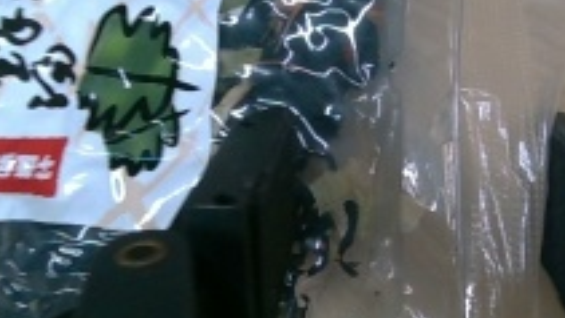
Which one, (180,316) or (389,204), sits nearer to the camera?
(180,316)

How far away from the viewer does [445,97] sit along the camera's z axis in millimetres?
96

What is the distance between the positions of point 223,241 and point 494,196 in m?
0.05

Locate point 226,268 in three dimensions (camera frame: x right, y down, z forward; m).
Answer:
(-0.007, 0.013, 0.073)

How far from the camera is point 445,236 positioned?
0.309 ft

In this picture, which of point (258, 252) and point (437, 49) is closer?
point (258, 252)

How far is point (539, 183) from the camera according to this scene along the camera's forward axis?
9.0 centimetres

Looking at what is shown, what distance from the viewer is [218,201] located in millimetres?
73

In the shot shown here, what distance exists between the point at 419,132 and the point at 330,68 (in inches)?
0.73

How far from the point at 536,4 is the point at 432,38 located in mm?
26

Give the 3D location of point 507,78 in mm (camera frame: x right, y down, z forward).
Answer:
(38, -14, 94)

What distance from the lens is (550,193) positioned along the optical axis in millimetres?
87

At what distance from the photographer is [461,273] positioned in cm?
9.3

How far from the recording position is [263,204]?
0.244 ft

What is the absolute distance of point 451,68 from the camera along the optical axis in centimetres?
9.7

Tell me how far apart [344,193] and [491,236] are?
0.03 m

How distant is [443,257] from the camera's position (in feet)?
0.31

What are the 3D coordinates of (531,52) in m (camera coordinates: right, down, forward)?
(0.045, -0.020, 0.100)
